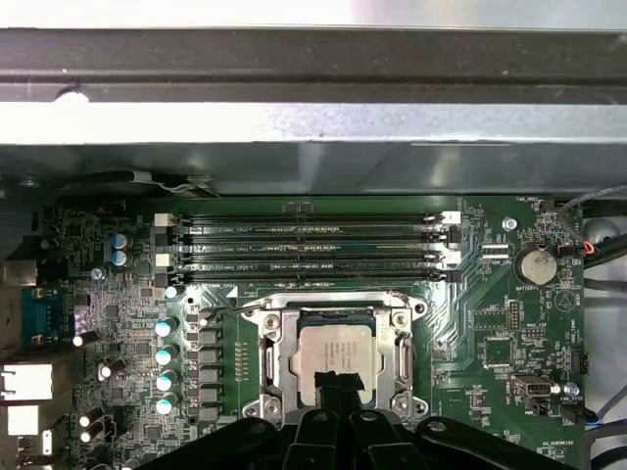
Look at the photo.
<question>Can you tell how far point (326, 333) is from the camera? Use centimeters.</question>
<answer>20.5 centimeters</answer>
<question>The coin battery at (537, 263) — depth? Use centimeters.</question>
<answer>21.3 centimeters</answer>
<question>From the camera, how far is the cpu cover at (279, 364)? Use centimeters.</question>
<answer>20.5 centimeters</answer>
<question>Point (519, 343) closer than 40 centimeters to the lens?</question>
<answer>yes</answer>
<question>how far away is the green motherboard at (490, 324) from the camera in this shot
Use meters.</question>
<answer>0.217 meters</answer>
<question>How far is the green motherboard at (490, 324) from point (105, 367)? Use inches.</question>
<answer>8.2 inches</answer>
